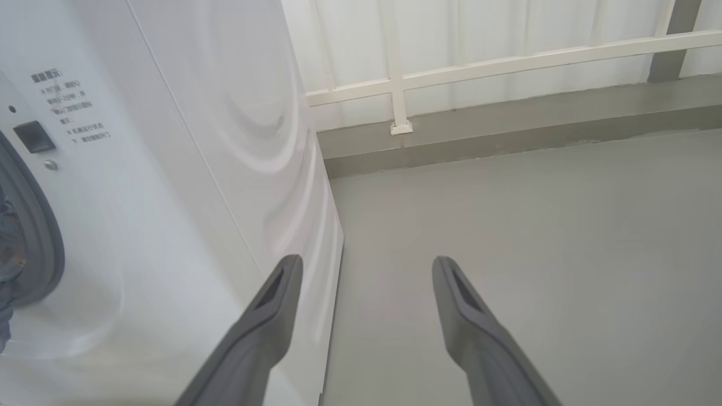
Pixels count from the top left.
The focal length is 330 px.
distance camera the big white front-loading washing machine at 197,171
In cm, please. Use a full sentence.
The big white front-loading washing machine at 197,171 sits 27.0 centimetres from the camera.
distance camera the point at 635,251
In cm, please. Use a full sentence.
The point at 635,251 sits 63.3 centimetres from the camera.
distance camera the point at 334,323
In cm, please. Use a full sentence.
The point at 334,323 sits 61.8 centimetres from the camera.
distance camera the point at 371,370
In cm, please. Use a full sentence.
The point at 371,370 sits 52.2 centimetres from the camera.
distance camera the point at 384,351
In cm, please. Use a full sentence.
The point at 384,351 sits 54.7 centimetres from the camera.
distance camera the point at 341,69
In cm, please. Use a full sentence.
The point at 341,69 sits 115.9 centimetres from the camera.
